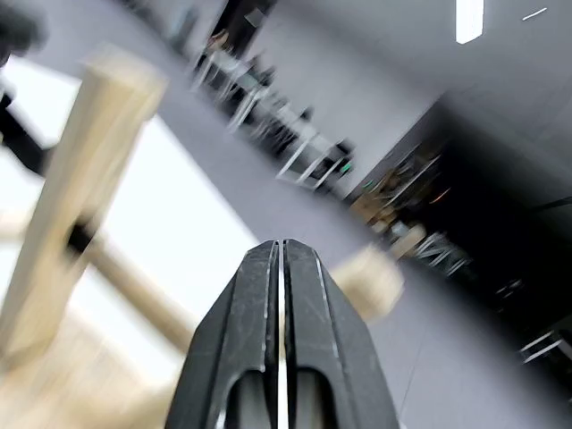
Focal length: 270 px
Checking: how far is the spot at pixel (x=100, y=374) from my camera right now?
21.8 centimeters
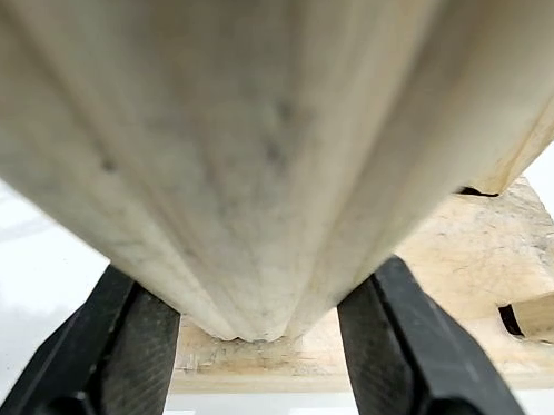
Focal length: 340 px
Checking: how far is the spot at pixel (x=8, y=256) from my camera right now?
15.2 centimeters
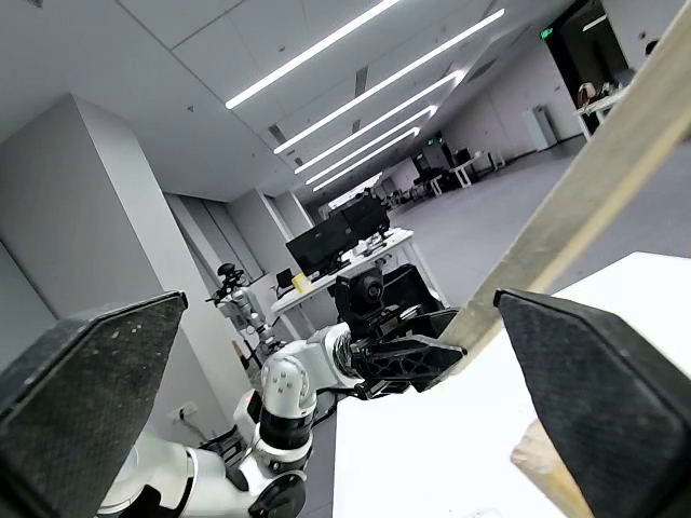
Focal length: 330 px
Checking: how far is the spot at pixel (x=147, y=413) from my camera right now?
8.0 centimeters
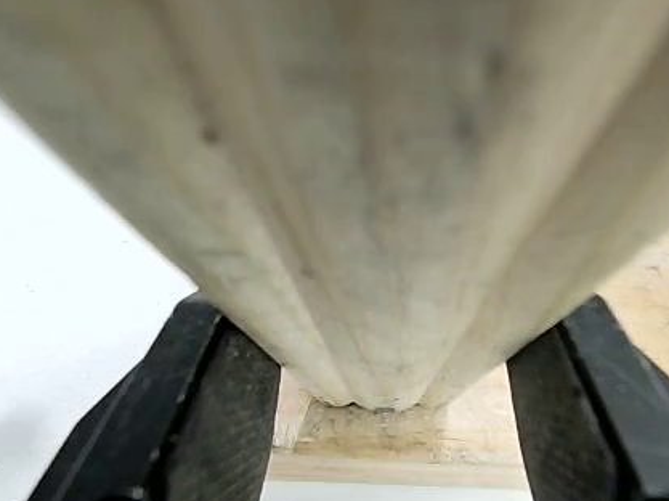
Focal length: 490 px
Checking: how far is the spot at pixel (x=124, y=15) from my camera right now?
4.1 centimeters
